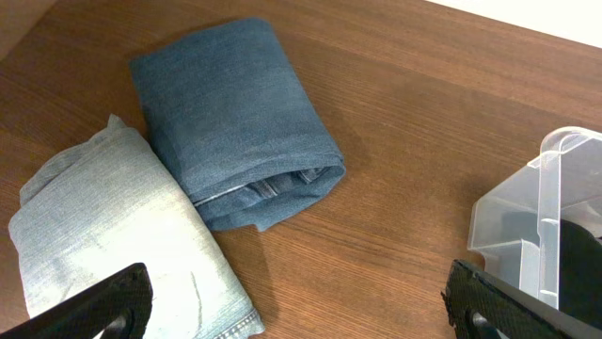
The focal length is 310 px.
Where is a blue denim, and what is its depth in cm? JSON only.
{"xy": [243, 144], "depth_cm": 31.6}
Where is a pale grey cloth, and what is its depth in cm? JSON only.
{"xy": [107, 217], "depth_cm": 28.8}
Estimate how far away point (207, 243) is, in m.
0.292
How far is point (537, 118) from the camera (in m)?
0.412
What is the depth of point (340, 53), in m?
0.444
